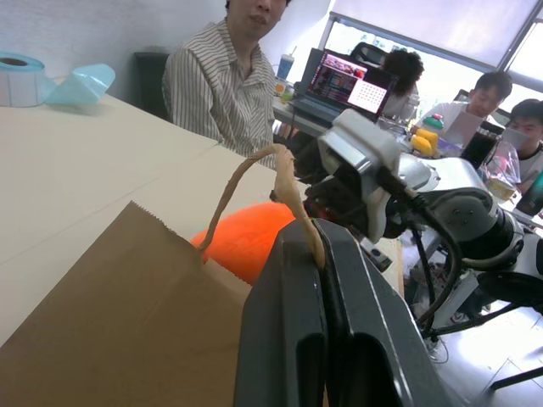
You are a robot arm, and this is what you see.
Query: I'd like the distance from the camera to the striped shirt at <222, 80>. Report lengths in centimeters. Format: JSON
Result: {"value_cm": 88.9}
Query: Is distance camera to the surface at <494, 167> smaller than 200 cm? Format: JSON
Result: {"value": true}
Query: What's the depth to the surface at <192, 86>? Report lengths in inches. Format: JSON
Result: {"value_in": 32.9}
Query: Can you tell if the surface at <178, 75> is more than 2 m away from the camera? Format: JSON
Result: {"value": false}
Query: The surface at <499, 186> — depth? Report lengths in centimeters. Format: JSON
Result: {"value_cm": 102.0}
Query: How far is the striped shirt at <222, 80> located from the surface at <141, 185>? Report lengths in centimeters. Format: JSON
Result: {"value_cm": 50.6}
